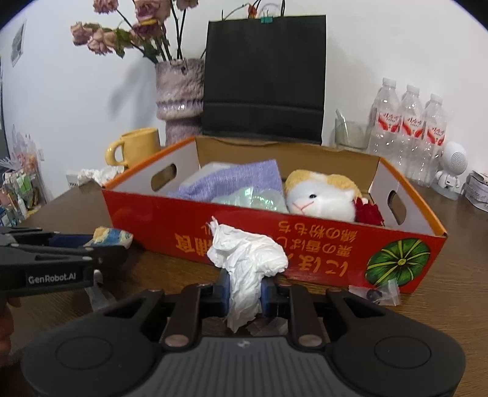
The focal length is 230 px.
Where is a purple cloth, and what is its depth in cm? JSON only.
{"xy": [261, 175], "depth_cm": 27.0}
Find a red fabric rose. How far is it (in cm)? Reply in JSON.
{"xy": [368, 214], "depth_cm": 20.4}
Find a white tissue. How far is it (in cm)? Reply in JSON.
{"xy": [249, 256], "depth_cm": 12.4}
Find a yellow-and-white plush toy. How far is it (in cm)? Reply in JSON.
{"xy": [312, 193], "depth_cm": 20.0}
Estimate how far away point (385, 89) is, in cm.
36.1
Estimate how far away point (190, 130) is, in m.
0.506
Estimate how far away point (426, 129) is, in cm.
34.6
